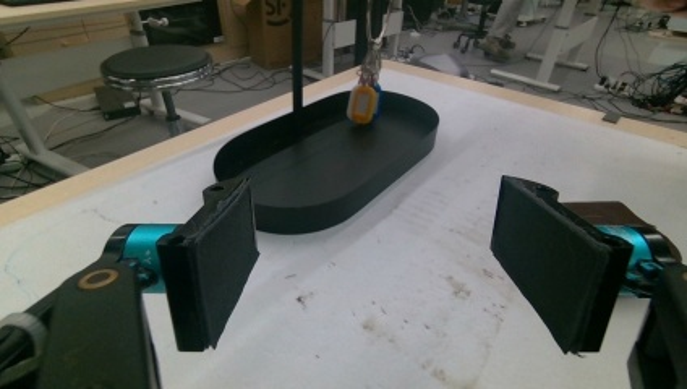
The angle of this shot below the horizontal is 37 deg.
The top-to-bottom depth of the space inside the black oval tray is 1.1 in.
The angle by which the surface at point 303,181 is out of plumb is 89 deg.
